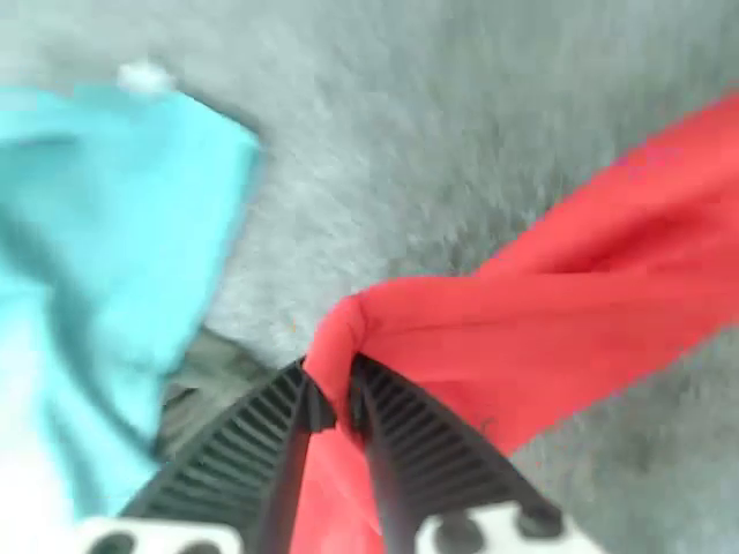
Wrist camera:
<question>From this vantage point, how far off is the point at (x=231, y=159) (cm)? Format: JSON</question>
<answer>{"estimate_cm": 24.7}</answer>
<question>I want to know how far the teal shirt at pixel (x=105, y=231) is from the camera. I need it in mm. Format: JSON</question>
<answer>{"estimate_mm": 263}</answer>
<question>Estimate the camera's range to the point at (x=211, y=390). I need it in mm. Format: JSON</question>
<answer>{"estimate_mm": 259}</answer>
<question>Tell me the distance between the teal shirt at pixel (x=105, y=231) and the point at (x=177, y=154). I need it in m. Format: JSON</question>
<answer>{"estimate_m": 0.055}</answer>
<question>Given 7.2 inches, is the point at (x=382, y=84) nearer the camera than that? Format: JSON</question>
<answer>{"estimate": false}</answer>
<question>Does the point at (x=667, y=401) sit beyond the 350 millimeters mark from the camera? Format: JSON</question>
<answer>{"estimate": false}</answer>
